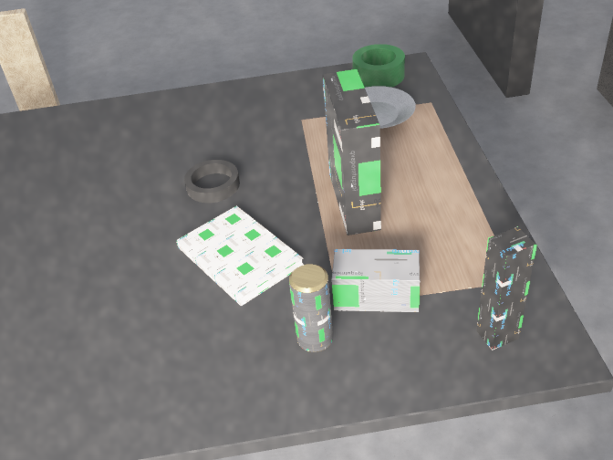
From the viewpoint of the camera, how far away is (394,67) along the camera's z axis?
1.513 metres

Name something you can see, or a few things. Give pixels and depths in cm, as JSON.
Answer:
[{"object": "box", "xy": [353, 151], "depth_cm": 108.1}, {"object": "can", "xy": [311, 307], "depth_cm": 94.9}, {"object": "book", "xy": [239, 255], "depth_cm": 115.9}]

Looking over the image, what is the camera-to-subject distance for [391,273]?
3.368 feet

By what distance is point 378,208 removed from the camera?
1.165m

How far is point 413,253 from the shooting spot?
1.054 metres

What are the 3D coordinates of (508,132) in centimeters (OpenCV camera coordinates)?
(71.2, -34.2, 248.5)

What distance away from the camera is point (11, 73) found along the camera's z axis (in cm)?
262.2

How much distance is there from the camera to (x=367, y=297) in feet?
3.430

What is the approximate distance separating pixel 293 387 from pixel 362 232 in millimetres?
327

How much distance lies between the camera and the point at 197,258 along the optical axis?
1.160 metres

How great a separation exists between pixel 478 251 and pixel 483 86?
1.735 meters

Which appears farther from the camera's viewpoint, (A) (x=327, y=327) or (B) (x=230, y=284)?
(B) (x=230, y=284)

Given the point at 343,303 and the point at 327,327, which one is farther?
the point at 343,303

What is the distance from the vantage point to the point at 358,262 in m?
1.049

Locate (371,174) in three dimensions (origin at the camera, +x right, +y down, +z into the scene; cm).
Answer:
(10.3, -8.7, 111.7)

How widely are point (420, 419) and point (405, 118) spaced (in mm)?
672

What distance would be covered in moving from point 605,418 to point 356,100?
1.023 meters
